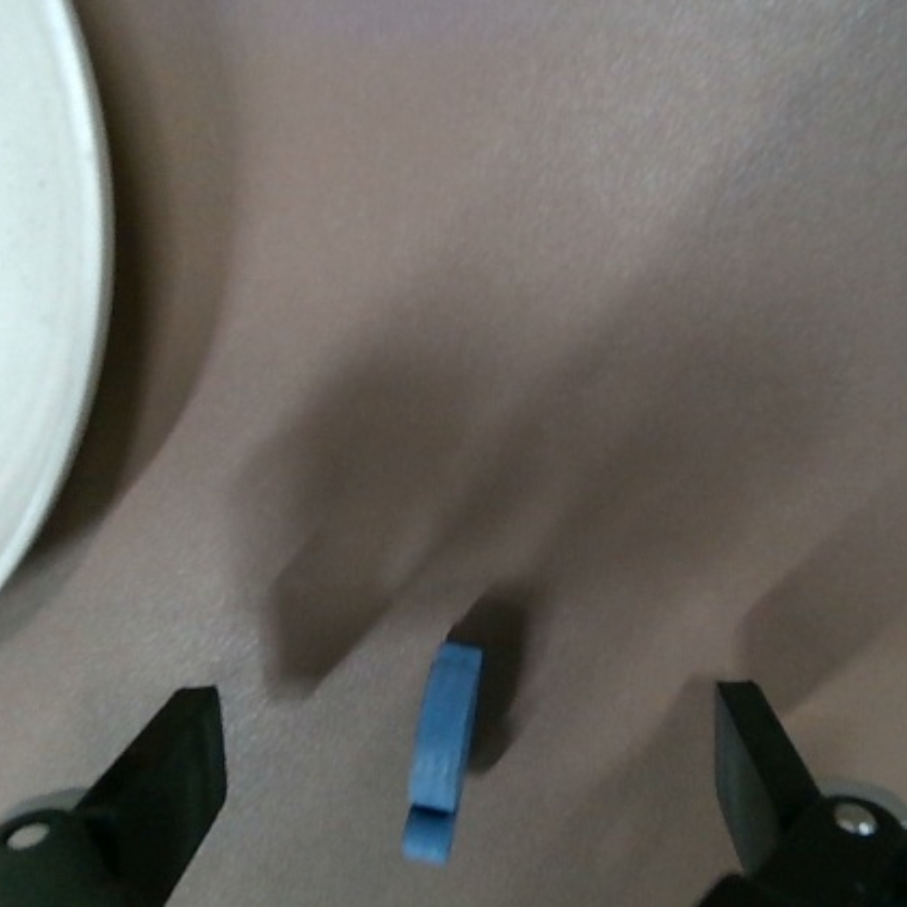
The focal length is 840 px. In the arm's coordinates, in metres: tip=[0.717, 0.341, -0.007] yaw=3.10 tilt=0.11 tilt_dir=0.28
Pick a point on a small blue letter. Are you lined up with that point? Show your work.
Small blue letter: pixel (445, 752)
Spot straight below the gripper: (470, 696)
Gap right in the picture ≈ 0.000 m
Gap up in the picture ≈ 0.004 m
Picture right, in the arm's axes = (cos(yaw), sin(yaw)) = (cos(3.10), sin(3.10)) = (-0.999, 0.042)
Picture up, in the arm's axes = (-sin(yaw), cos(yaw)) = (-0.042, -0.999)
Move = gap right × picture right + gap up × picture up = 0.000 × (-0.999, 0.042) + 0.004 × (-0.042, -0.999) = (0.000, -0.004) m
New position = tip + move = (0.717, 0.341) + (0.000, -0.004) = (0.717, 0.337) m
Length of the move = √(0.000² + (-0.004)²) = 0.004 m
Lined up (within 0.02 m)? 0.004 < 0.02, so yes
